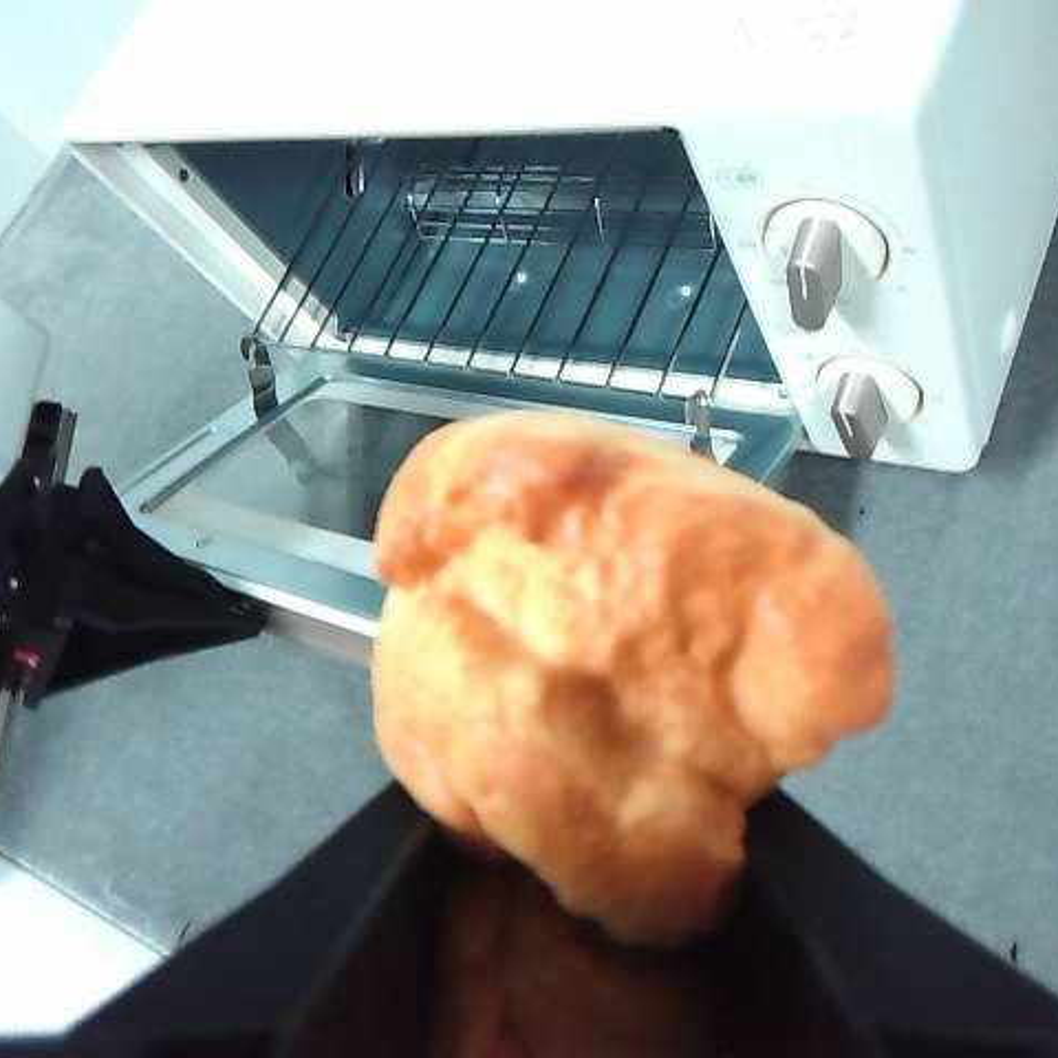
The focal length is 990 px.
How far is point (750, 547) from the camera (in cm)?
8.8
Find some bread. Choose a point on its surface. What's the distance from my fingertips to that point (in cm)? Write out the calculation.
Where the fingertips would meet: at (583, 764), depth ~ 12.3 cm
Bread: at (624, 638), depth ~ 8.5 cm
Forward = object depth - fingertip depth = 8.5 - 12.3 = -3.8 cm
Right of the fingertips ~ 0.3 cm
Down from the fingertips ~ -2.0 cm
Distance = sqrt(forward**2 + right**2 + down**2) = sqrt((-3.8)**2 + 0.3**2 + (-2.0)**2) = 4.3 cm
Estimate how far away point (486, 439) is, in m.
0.09
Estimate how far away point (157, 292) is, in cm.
71.5
